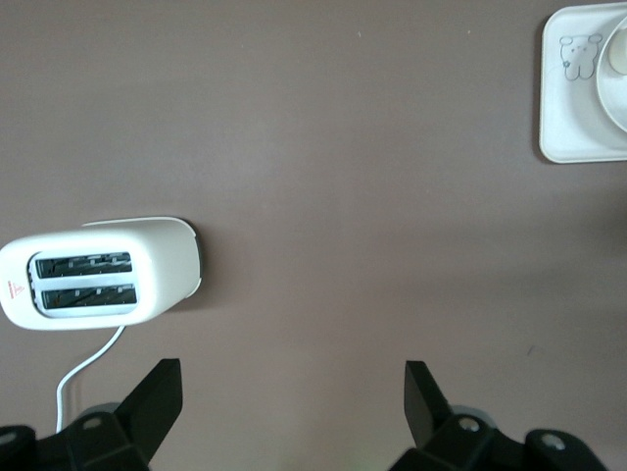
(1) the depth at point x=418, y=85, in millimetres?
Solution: Roughly 579 millimetres.
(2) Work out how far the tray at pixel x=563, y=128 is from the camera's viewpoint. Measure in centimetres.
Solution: About 57.4 centimetres.
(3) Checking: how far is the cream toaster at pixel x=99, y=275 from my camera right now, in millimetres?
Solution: It's 531 millimetres away.
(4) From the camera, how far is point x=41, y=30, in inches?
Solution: The depth is 23.5 inches.
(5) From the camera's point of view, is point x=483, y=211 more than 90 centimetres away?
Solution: No
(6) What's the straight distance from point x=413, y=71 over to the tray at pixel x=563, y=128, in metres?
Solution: Estimated: 0.245 metres.
